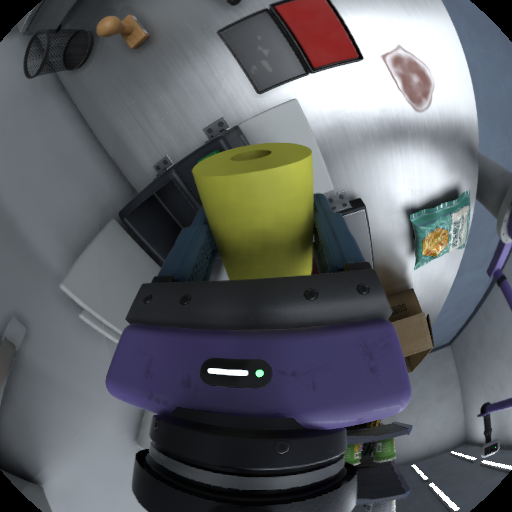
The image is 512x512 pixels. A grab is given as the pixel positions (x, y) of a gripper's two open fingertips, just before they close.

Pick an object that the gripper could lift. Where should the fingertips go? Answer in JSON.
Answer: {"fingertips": [[100, 45], [135, 9]]}

